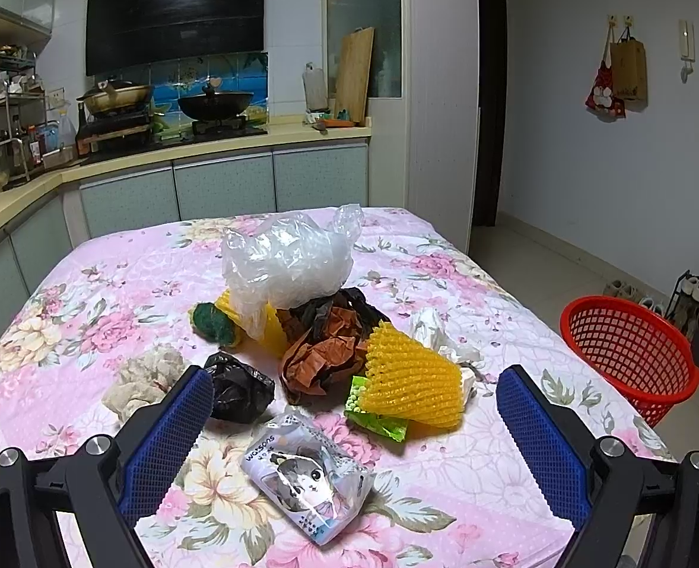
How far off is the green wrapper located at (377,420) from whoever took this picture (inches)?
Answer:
9.1 in
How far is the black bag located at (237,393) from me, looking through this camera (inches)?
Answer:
9.2 in
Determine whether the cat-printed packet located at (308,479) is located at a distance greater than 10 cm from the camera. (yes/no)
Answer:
Yes
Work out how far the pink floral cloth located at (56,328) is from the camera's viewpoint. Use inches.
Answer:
13.4 in
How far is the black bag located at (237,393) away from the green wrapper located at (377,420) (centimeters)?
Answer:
9.5 cm
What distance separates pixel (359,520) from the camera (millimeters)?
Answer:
184 mm
